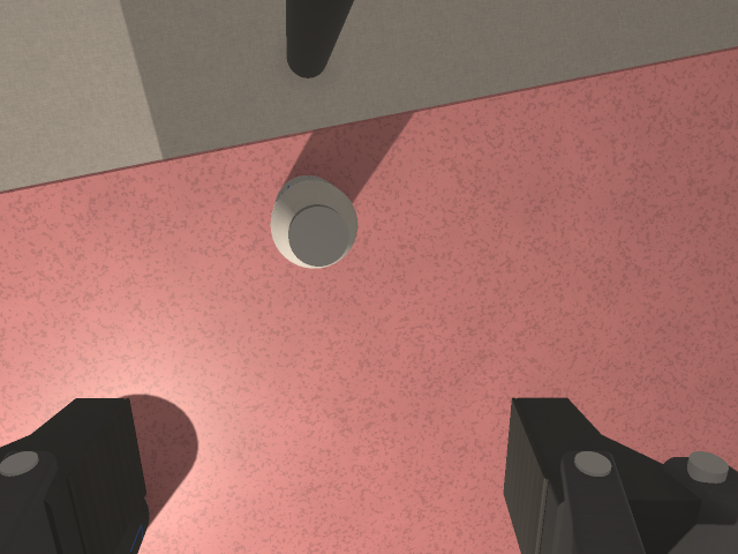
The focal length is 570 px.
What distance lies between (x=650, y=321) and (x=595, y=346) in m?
0.053

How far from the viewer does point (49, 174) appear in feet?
3.996

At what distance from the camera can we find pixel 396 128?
422 mm

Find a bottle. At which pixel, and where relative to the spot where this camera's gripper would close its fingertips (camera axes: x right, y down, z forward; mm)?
(314, 223), offset (-19, -56, 180)

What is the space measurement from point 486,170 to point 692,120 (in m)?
0.174

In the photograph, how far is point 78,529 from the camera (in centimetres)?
8.1

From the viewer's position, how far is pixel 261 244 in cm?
42.6

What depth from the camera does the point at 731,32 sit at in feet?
4.471

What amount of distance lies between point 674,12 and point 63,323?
1469 mm

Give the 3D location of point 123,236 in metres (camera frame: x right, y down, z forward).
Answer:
(-0.178, -0.030, 0.411)

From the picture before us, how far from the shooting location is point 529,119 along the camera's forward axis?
0.434 meters

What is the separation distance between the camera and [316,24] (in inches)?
29.07

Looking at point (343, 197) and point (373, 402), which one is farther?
point (373, 402)

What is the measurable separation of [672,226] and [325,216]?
0.334 m

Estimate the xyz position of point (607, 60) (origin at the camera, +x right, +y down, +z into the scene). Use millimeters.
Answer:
(562, -510, 1335)

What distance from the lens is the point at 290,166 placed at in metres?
0.417

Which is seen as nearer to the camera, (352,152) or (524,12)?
(352,152)

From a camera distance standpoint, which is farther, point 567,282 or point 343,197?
point 567,282
